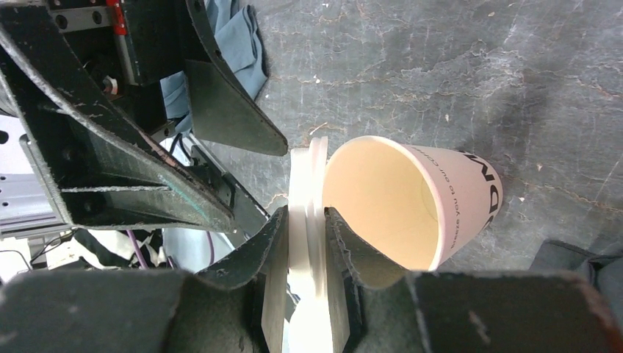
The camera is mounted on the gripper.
Question: Camera distance of the spot at (103,247) in centimeters? Number only.
Answer: 92.8

Question: Give me the depth of the spot at (247,313). [centimeters] Number only.
Answer: 5.2

Question: what is distance of the spot at (563,269) to the camera
[centimeters] Number only.
Answer: 19.6

Question: Relative to the camera, is the spot at (433,283) nearer than the spot at (220,118)?
Answer: yes

Question: Depth to the spot at (300,276), please. [centimeters] Number only.
Answer: 13.5

Question: More than 9.6 cm between the camera and the spot at (498,113)?
Answer: yes

Question: I'd like to know the distance between the spot at (563,269) and the spot at (220,118). [centimeters] Number only.
Answer: 24.6

Question: Distance of the spot at (498,113) relative to the spot at (103,247) in centimeters? Number only.
Answer: 105.3

